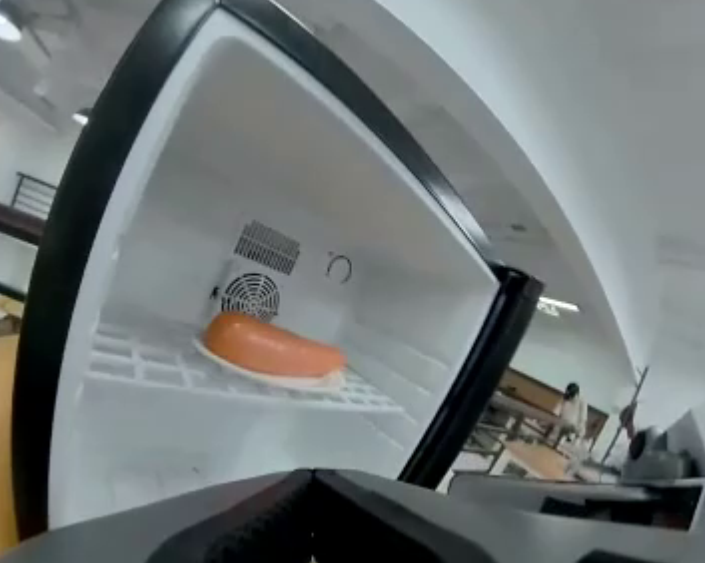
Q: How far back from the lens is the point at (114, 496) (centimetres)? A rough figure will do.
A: ~22 cm
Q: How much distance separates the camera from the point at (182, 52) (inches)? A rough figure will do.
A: ~4 in
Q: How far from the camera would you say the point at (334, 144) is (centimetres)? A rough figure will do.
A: ~18 cm
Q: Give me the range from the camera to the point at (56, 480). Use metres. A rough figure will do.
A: ~0.10 m
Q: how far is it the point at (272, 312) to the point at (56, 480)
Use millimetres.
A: ~313 mm
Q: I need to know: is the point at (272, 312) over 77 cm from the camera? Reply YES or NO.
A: NO
